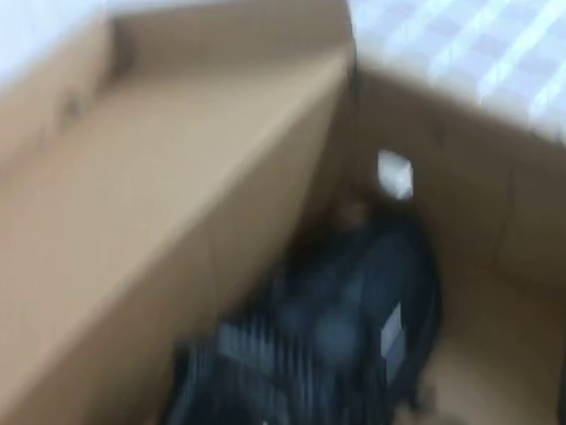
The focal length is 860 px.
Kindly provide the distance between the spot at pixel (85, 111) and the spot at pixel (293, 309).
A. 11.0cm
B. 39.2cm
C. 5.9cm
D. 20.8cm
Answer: D. 20.8cm
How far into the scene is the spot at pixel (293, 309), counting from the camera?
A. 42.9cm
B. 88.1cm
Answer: A. 42.9cm
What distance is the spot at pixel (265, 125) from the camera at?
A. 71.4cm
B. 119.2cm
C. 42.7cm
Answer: C. 42.7cm
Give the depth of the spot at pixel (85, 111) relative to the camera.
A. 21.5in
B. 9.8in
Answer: A. 21.5in
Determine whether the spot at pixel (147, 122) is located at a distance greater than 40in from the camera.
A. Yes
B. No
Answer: B. No
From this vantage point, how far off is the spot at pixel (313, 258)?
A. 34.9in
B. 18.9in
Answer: B. 18.9in
